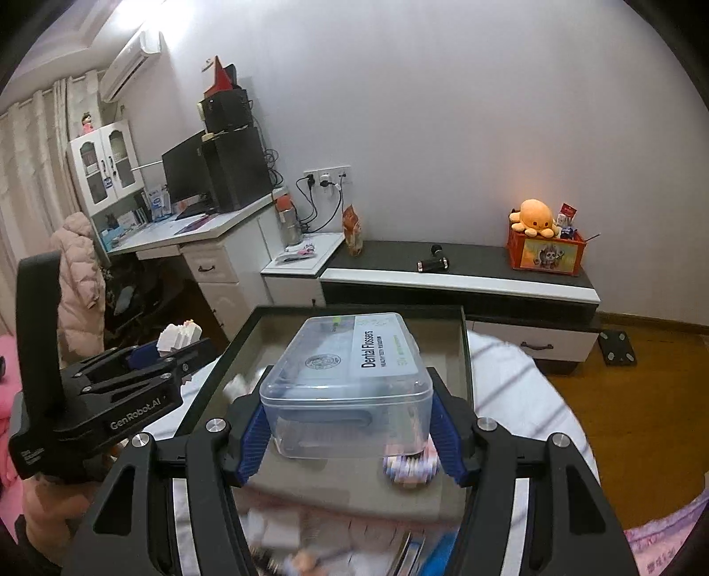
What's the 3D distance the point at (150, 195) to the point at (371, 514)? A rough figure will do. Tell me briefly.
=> Around 246 centimetres.
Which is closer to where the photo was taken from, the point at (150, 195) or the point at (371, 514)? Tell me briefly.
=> The nearer one is the point at (371, 514).
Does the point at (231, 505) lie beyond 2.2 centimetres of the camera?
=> yes
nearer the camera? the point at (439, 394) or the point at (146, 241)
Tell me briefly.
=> Should be the point at (439, 394).
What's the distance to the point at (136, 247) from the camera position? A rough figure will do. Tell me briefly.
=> Looks like 122 centimetres.
